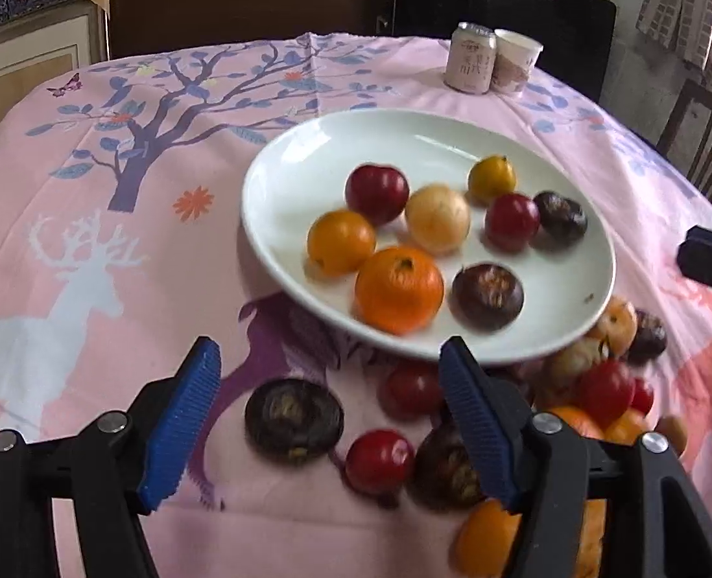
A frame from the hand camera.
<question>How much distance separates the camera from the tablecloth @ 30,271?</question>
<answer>204 mm.</answer>
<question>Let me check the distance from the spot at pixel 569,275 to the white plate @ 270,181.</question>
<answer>214 mm.</answer>
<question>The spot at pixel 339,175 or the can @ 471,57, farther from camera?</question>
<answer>The can @ 471,57.</answer>
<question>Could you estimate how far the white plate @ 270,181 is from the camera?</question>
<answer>256 mm.</answer>
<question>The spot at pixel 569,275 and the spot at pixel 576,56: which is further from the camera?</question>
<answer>The spot at pixel 576,56.</answer>
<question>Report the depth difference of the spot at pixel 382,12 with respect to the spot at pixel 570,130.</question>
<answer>591 mm.</answer>
